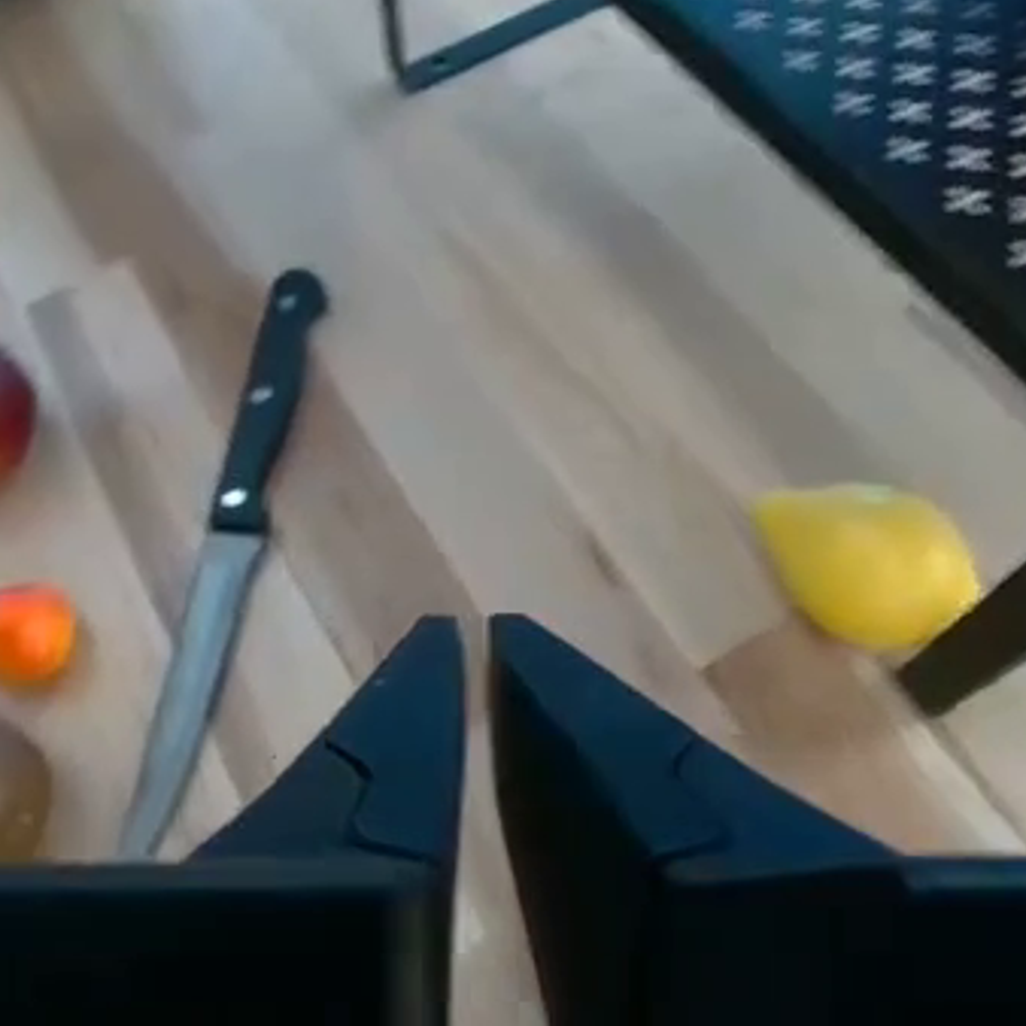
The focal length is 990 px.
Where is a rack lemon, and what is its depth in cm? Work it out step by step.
Location: (869, 566)
Edge pixels: (834, 486), (916, 649)
Size in the image = √((916 - 834)² + (649 - 486)²) = 182 px
True size ≈ 4.9 cm
Distance from the camera = focal length · true size / size in the image = 990 · 4.9 / 182 = 26.7 cm
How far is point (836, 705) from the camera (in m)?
0.277
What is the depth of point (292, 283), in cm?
35.8
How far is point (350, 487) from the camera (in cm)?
33.0
